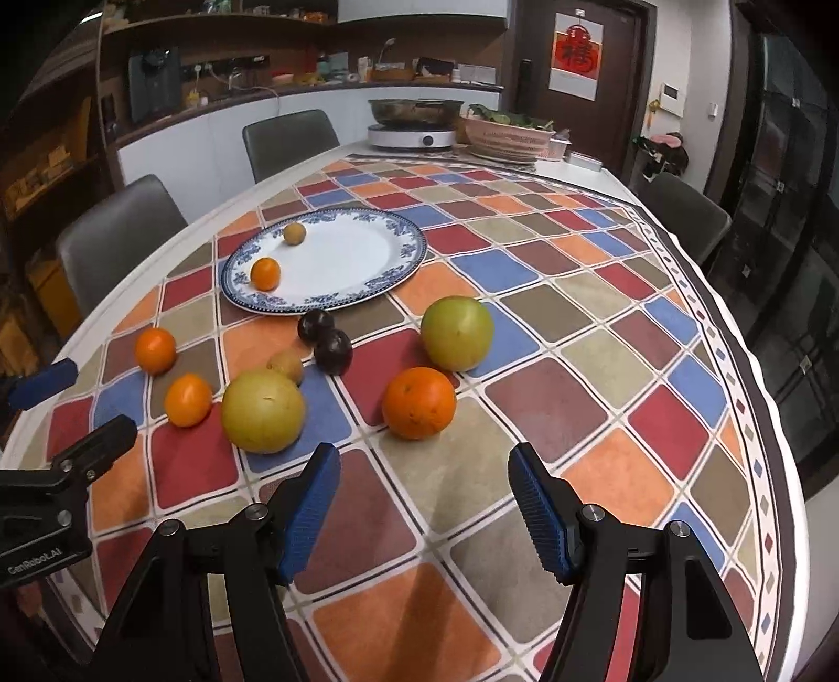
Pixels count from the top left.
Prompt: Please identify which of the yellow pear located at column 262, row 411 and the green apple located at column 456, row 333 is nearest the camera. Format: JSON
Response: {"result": "yellow pear"}

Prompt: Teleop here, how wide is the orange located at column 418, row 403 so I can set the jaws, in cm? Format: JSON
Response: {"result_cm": 4}

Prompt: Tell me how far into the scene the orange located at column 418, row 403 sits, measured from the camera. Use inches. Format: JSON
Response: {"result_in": 7}

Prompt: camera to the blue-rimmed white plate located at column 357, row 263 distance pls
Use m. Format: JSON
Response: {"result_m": 0.31}

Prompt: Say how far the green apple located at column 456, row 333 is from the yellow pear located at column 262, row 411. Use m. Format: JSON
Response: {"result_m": 0.12}

